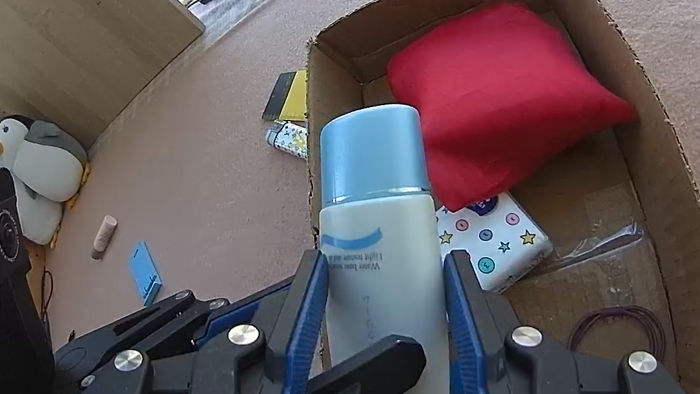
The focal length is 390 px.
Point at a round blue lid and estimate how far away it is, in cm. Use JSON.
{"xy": [372, 150], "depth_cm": 11.3}
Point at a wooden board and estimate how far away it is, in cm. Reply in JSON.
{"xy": [61, 29], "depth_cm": 41.5}
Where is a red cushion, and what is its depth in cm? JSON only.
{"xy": [500, 90], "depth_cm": 17.3}
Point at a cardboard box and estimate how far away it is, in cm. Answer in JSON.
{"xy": [627, 179], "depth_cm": 17.8}
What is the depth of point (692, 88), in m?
0.174
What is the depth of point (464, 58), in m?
0.196
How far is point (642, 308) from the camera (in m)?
0.148
